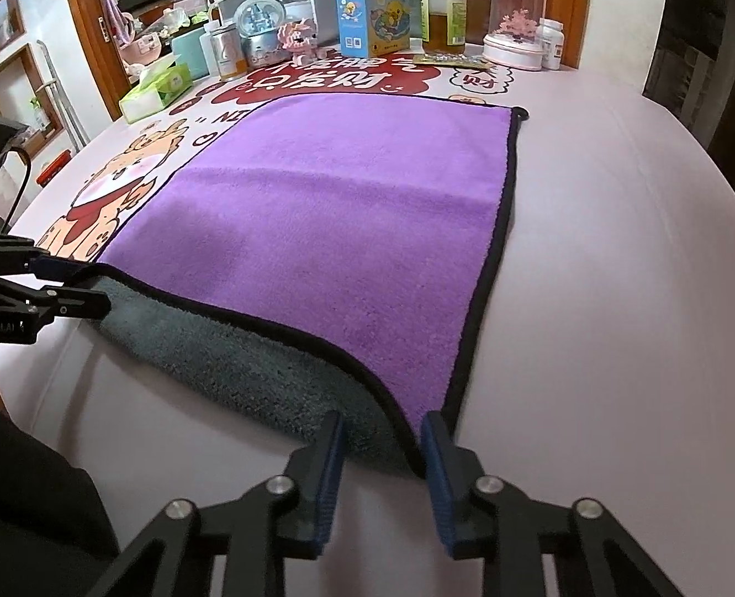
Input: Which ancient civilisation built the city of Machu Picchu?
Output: Machu Picchu was built by the Inca.
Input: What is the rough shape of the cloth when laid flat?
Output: Roughly rectangular
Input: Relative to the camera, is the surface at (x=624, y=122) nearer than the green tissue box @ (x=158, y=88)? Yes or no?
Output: yes
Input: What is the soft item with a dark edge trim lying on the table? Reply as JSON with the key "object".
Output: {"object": "cloth"}
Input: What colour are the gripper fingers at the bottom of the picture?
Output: The gripper fingers are black.
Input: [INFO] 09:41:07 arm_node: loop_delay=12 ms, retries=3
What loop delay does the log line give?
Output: 12 ms
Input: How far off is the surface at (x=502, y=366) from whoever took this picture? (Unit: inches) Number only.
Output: 5.6
